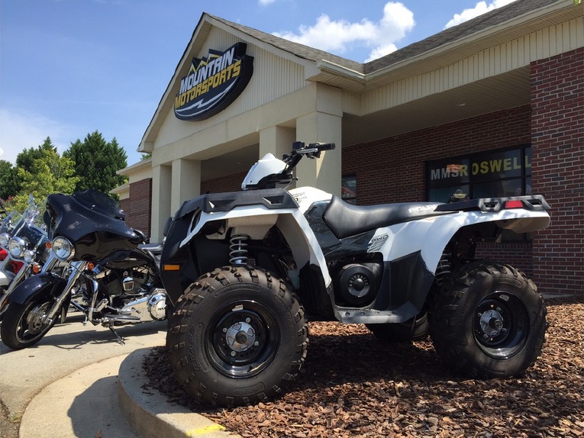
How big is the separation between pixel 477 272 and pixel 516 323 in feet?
1.59

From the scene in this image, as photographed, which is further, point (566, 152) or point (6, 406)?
point (566, 152)

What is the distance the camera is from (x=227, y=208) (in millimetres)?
2912

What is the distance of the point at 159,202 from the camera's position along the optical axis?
629 inches

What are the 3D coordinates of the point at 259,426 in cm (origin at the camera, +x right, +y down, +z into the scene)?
(-17, 108, 253)

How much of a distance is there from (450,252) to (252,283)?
164cm

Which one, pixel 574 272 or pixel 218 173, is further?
pixel 218 173

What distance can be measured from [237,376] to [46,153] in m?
47.3

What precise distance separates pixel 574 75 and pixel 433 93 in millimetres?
2437

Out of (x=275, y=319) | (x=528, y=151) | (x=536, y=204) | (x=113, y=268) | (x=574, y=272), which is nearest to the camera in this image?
(x=275, y=319)

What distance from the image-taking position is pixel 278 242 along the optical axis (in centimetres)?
352

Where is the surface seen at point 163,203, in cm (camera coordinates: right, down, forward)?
(-420, -51, 1603)

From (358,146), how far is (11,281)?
31.9 ft

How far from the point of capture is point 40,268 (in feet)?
19.6

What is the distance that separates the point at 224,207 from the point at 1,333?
3.56 metres

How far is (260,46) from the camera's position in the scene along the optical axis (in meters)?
11.4

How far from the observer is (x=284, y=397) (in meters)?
2.96

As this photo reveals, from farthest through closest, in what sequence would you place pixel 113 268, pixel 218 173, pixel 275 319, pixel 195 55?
pixel 218 173
pixel 195 55
pixel 113 268
pixel 275 319

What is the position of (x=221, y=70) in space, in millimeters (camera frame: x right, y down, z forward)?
(-1865, -3942, 12994)

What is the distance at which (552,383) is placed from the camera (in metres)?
3.14

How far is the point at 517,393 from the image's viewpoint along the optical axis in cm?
291

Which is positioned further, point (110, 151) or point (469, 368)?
point (110, 151)

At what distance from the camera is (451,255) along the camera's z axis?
3810 mm
